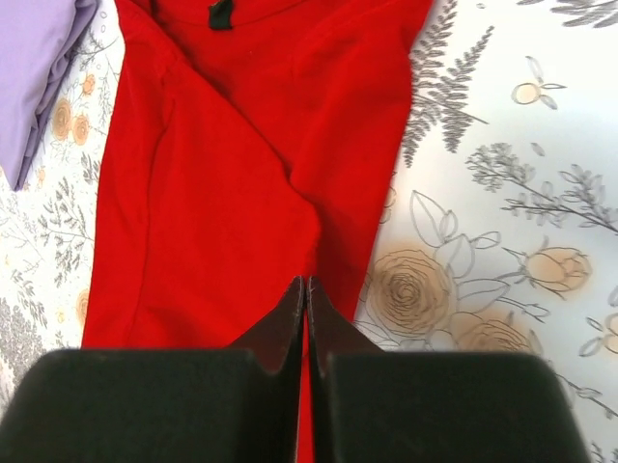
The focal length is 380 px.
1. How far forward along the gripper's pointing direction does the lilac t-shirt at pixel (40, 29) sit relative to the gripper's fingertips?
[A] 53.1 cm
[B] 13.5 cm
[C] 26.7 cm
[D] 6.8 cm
C
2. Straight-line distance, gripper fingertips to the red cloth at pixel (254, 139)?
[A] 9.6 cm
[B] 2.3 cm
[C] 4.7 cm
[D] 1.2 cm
A
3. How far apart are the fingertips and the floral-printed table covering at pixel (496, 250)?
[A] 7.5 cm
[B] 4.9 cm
A
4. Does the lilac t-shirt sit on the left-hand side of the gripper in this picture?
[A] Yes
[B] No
A
